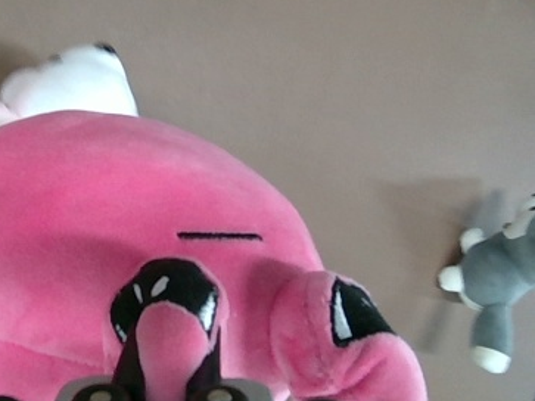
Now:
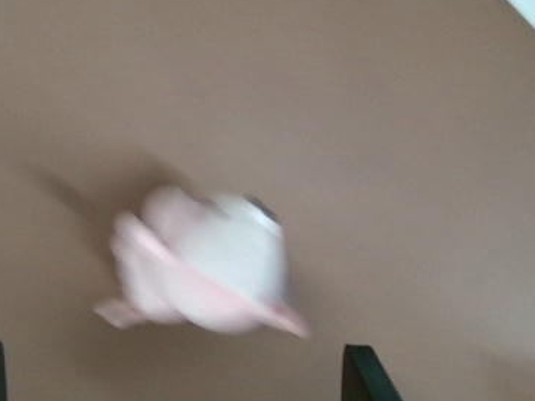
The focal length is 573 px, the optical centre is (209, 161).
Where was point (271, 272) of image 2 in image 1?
[128, 111]
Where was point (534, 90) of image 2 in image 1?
out of view
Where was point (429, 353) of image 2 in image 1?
[329, 194]
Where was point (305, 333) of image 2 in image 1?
hidden
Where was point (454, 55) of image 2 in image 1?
out of view
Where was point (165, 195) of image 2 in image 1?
[13, 76]
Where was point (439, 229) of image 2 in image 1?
[313, 67]
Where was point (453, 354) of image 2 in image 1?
[352, 191]
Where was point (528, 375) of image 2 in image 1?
[425, 197]
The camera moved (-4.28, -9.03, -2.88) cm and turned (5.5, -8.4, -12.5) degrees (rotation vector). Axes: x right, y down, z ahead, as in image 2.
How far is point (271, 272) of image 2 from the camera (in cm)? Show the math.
Match in image 1: (128, 111)
Lens distortion: small
Without the rotation = (128, 111) rotated by (-5.5, 8.4, 12.5) degrees = (219, 159)
Shift in y = 159 − 272 = -113 px
Pixels from centre = 159 − 161 = -2 px
Depth = (focal length × move down − pixels from centre × move ahead) ÷ shift = (573 × (-9.03) − (-2) × (-2.88)) ÷ (-113) = (-5174.19 − 5.76) ÷ (-113) = -5179.95 ÷ (-113) = 45.8 cm
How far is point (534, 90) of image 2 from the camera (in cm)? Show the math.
Match in image 1: out of view, so can't triangulate
Estimated depth ≈ 70.5 cm
